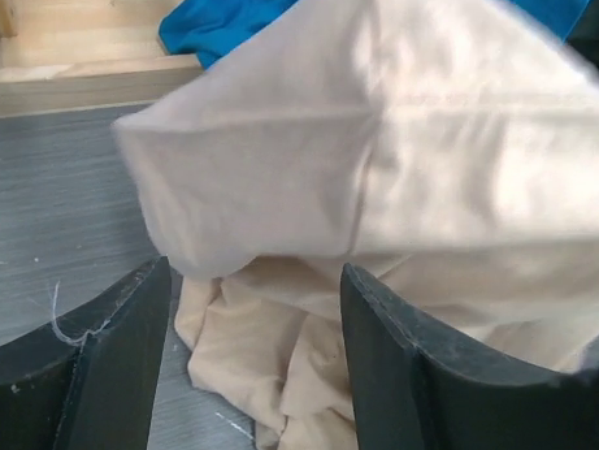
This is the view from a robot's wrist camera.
Q: Which of these two is further from the camera: the point at (441,224), the point at (122,275)?
A: The point at (122,275)
Q: Not the pixel distance, the real one: how far is the point at (595,353) from the point at (441,224)?
A: 45cm
Q: Say the depth of the point at (522,247).
A: 19cm
Q: what is distance of the point at (595,353) to the camera
A: 53cm
Q: From the camera, how far is the point at (48,182)?
A: 46cm
